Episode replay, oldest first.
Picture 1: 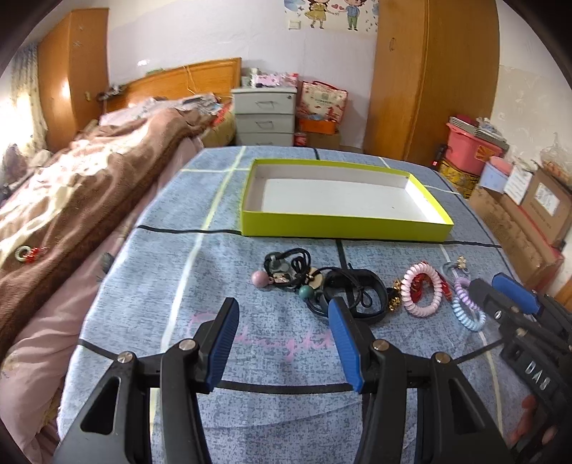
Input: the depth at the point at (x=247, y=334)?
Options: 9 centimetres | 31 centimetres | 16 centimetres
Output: 16 centimetres
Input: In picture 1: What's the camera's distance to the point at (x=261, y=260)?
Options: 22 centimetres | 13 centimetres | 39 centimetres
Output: 22 centimetres
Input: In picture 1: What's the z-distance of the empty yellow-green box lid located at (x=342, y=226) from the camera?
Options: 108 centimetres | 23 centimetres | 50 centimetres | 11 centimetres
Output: 23 centimetres
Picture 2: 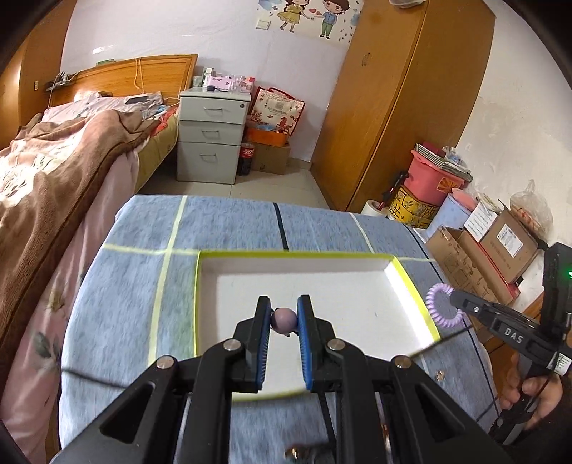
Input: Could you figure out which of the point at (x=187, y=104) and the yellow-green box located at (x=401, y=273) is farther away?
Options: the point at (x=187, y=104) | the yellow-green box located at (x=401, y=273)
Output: the point at (x=187, y=104)
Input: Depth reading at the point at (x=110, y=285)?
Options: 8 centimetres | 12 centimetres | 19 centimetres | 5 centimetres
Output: 19 centimetres
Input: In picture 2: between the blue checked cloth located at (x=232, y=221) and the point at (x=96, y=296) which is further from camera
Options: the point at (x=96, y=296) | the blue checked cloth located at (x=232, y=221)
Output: the blue checked cloth located at (x=232, y=221)
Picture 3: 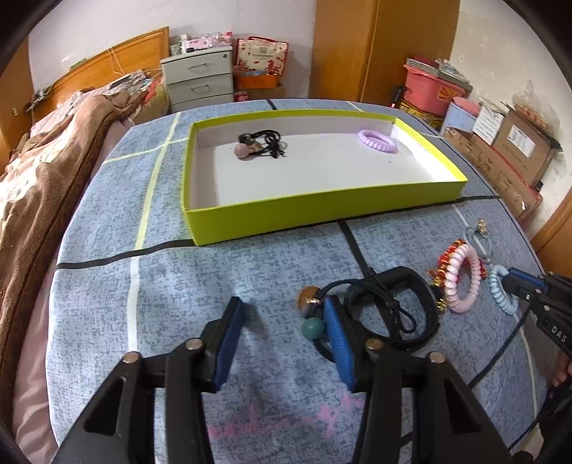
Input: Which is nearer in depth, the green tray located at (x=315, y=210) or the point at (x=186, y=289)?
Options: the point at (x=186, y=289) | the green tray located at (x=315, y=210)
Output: the point at (x=186, y=289)
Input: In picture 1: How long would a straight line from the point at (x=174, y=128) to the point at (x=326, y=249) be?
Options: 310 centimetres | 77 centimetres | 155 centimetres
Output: 77 centimetres
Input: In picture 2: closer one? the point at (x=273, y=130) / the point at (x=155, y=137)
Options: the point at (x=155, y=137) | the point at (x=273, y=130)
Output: the point at (x=155, y=137)
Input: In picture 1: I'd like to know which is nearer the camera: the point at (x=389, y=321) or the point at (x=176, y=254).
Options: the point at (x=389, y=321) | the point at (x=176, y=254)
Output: the point at (x=389, y=321)
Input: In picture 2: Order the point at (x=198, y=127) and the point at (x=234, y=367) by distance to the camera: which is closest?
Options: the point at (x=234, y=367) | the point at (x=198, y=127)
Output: the point at (x=234, y=367)
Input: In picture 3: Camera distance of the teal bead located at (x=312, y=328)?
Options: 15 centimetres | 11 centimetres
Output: 11 centimetres
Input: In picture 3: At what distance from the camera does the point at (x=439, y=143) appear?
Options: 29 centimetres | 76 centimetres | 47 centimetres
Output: 29 centimetres
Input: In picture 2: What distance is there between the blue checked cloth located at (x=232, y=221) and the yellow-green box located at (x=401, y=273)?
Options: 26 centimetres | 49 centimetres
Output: 26 centimetres
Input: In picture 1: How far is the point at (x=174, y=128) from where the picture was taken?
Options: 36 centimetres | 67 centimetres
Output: 67 centimetres
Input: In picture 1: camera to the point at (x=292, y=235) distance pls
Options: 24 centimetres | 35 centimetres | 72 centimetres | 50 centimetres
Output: 24 centimetres
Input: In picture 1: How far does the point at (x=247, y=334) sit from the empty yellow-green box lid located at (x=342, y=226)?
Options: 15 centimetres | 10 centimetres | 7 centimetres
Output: 15 centimetres
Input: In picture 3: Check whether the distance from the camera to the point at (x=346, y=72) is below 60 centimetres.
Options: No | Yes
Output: No
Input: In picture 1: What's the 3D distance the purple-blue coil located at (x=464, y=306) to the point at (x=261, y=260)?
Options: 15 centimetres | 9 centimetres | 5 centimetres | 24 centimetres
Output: 24 centimetres
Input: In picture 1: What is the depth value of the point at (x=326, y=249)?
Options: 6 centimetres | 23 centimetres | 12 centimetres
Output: 23 centimetres
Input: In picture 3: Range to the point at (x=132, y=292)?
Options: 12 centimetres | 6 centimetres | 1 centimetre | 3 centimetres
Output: 12 centimetres
